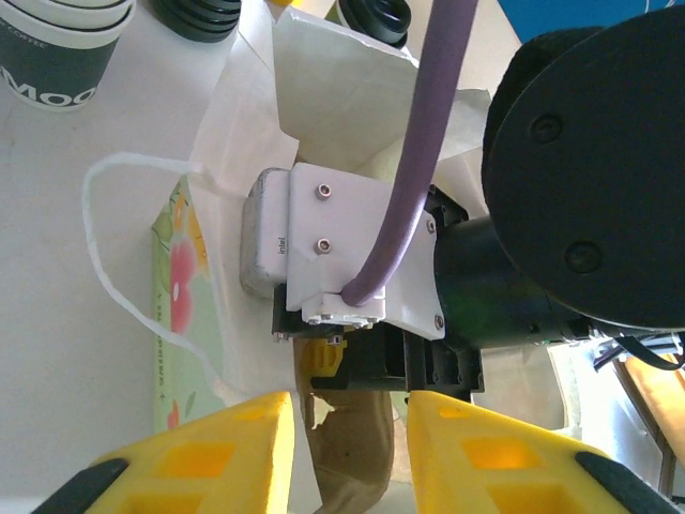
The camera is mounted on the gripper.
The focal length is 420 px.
<question>Which has the larger depth value, the spot at (108, 292) or the spot at (369, 246)?</question>
<answer>the spot at (108, 292)</answer>
<question>The spot at (158, 373) and the spot at (667, 481): which of them is farther from the lens?</question>
<answer>the spot at (667, 481)</answer>
<question>the spot at (290, 196) further from lens than the spot at (524, 467)
Return a boolean.</question>
<answer>true</answer>
<question>Tell me how far into the scene the spot at (612, 270) sits, measured from the camera. Give it in m.</question>
<answer>0.073 m</answer>
<question>How far is the spot at (290, 196) located from the spot at (612, 270)? Give it in m.</question>
<answer>0.095 m</answer>
<question>How far is the spot at (524, 467) away from the spot at (108, 292)? Give it in m.</question>
<answer>0.325 m</answer>
